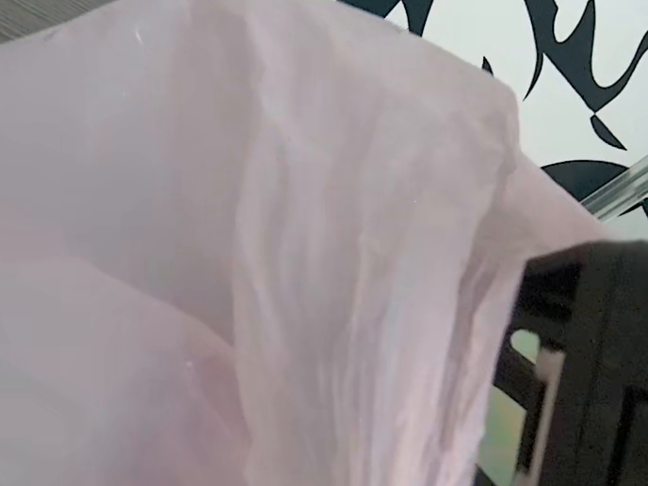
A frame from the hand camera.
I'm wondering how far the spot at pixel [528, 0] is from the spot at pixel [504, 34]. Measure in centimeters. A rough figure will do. 4 centimeters or so.
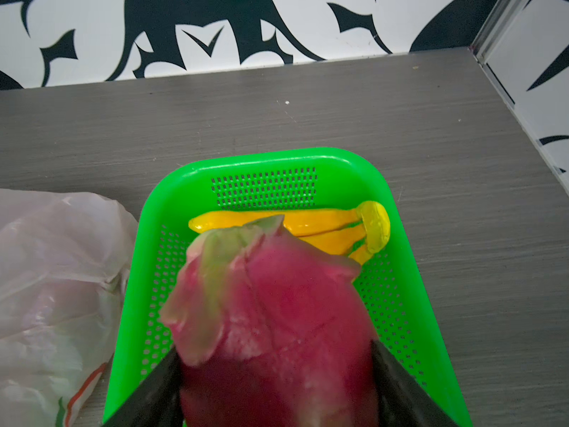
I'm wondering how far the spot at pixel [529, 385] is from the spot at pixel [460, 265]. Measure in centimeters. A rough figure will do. 13 centimeters or so.
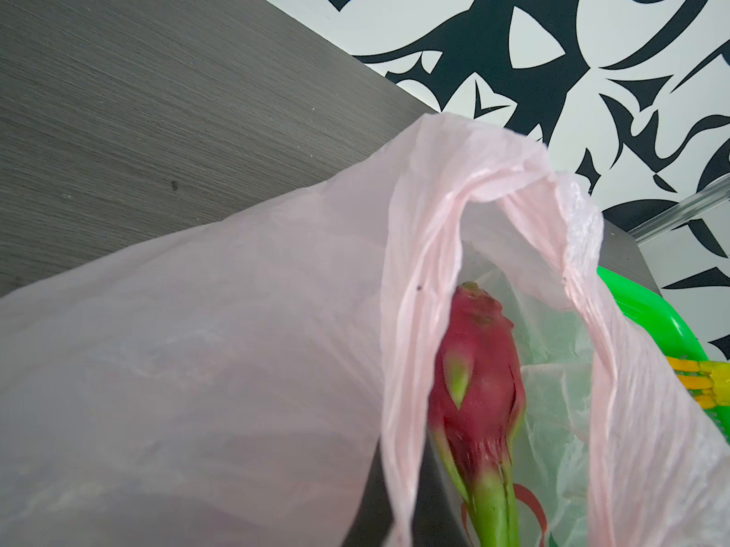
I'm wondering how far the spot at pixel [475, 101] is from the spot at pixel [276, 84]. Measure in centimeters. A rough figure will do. 36 centimeters or so.
